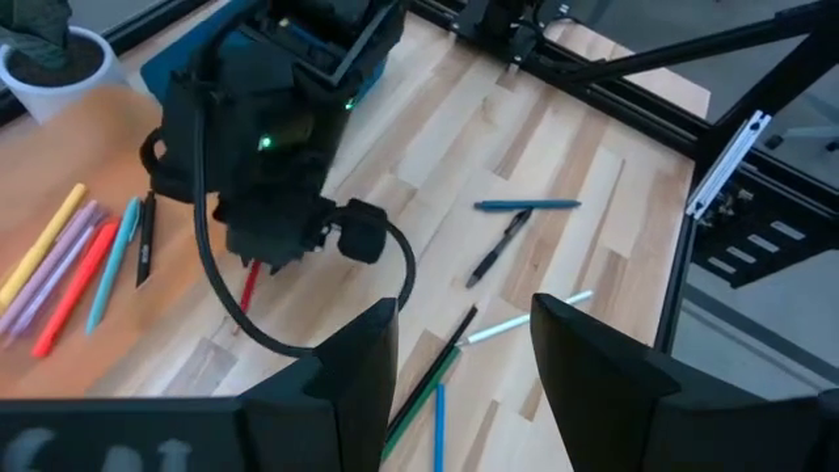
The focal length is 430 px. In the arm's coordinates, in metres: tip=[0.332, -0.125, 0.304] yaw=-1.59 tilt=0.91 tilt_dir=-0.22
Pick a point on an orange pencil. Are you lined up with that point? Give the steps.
Orange pencil: pixel (88, 266)
Spot straight below the gripper: (348, 437)
Gap right in the picture ≈ -0.249 m
Gap up in the picture ≈ 0.135 m
Picture right, in the arm's axes = (cos(yaw), sin(yaw)) = (cos(-1.59), sin(-1.59)) = (-0.019, -1.000)
Picture up, in the arm's axes = (-sin(yaw), cos(yaw)) = (1.000, -0.019)
Move = gap right × picture right + gap up × picture up = -0.249 × (-0.019, -1.000) + 0.135 × (1.000, -0.019) = (0.140, 0.246) m
Target = tip + move = (0.332, -0.125) + (0.140, 0.246) = (0.472, 0.121) m
Distance to move = √(0.140² + 0.246²) = 0.283 m
Lined up (within 0.02 m)? 0.283 ≥ 0.02, so no
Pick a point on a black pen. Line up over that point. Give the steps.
Black pen: pixel (522, 215)
Spot straight below the gripper: (348, 437)
Gap right in the picture ≈ 0.186 m
Gap up in the picture ≈ 0.250 m
Picture right, in the arm's axes = (cos(yaw), sin(yaw)) = (cos(-1.59), sin(-1.59)) = (-0.019, -1.000)
Picture up, in the arm's axes = (-sin(yaw), cos(yaw)) = (1.000, -0.019)
Move = gap right × picture right + gap up × picture up = 0.186 × (-0.019, -1.000) + 0.250 × (1.000, -0.019) = (0.246, -0.191) m
Target = tip + move = (0.332, -0.125) + (0.246, -0.191) = (0.578, -0.316) m
Distance to move = √(0.246² + (-0.191)²) = 0.311 m
Already lined up (within 0.02 m)? 0.311 ≥ 0.02, so no
